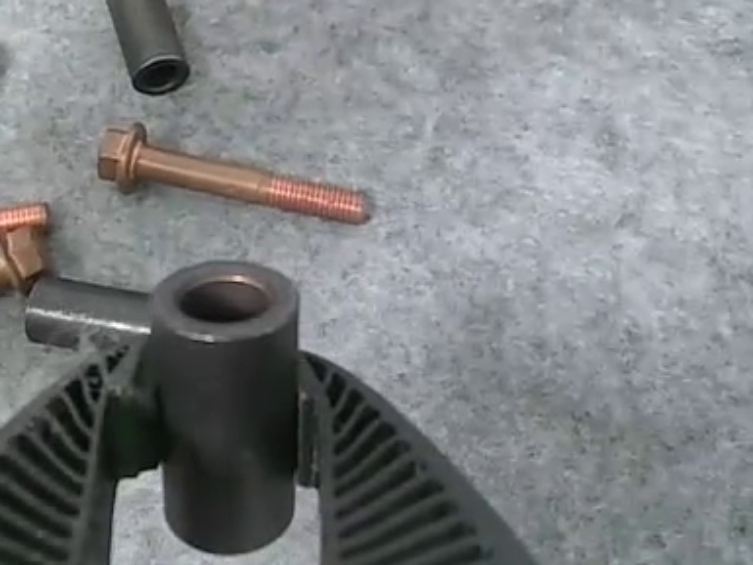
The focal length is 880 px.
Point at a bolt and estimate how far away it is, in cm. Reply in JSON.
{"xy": [128, 157], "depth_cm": 24.1}
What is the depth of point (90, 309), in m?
0.225
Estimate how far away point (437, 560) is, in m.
0.089
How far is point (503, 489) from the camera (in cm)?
21.8
